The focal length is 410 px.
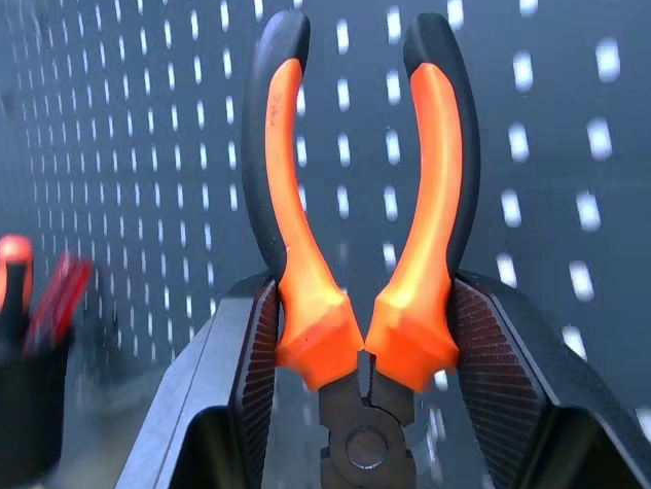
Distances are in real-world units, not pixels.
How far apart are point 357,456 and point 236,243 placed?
0.414 ft

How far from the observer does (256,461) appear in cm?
6.9

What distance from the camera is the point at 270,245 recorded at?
8.5 cm

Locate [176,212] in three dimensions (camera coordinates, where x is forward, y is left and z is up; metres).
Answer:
(0.212, 0.078, 0.017)

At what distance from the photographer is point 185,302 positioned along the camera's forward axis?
0.709ft

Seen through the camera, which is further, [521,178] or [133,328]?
[133,328]

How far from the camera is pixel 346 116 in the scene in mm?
159

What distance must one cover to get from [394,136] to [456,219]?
0.073m

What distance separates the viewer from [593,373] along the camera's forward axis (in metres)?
0.063

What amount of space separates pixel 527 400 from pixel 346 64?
13.5 cm

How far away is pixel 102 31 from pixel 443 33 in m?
0.222

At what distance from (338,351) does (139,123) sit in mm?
194

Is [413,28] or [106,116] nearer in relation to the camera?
[413,28]

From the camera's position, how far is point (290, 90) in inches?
3.39

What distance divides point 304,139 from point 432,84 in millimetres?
89

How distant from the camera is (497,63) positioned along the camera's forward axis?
130mm

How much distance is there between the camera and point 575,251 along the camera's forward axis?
0.125 meters

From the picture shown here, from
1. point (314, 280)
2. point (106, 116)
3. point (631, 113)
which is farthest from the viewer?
point (106, 116)

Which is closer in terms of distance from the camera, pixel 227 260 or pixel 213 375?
pixel 213 375

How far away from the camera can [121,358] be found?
26.1 cm

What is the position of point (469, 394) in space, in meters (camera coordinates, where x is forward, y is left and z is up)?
(0.084, -0.030, -0.031)

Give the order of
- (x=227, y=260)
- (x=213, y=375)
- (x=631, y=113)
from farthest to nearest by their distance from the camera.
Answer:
(x=227, y=260), (x=631, y=113), (x=213, y=375)

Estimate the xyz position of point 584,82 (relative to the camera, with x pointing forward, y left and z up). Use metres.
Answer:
(0.119, -0.076, 0.047)
